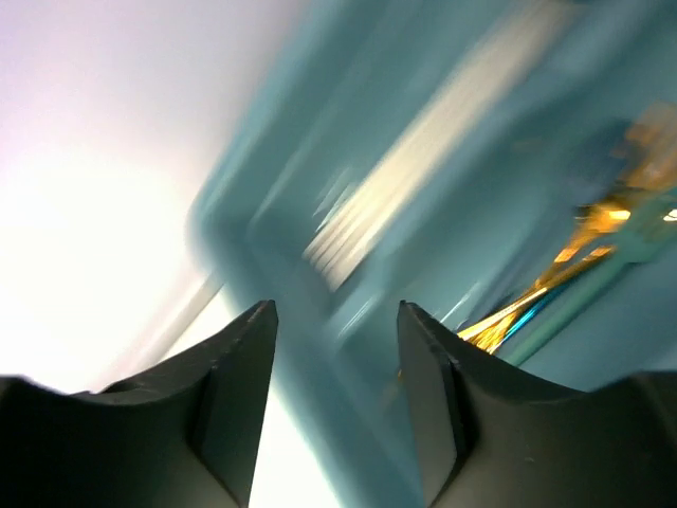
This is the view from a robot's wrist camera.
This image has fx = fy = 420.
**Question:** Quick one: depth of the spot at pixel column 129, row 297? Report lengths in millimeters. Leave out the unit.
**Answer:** 425

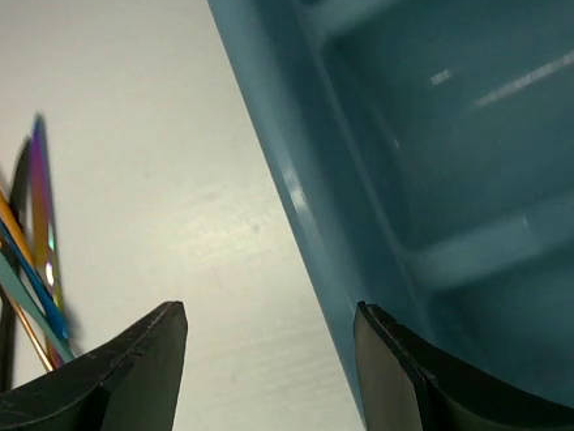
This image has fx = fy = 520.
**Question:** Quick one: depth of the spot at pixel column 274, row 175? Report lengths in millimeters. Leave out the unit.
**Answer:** 195

